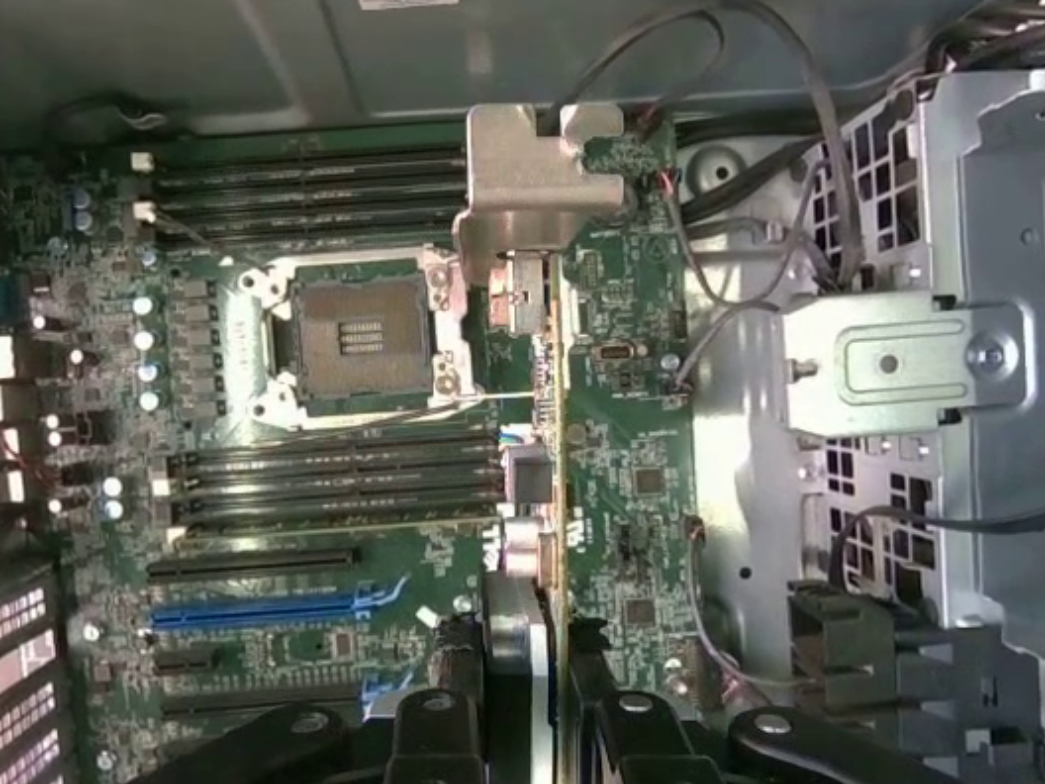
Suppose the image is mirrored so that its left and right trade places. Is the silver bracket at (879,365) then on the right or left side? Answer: left
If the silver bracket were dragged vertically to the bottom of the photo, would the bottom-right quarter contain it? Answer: yes
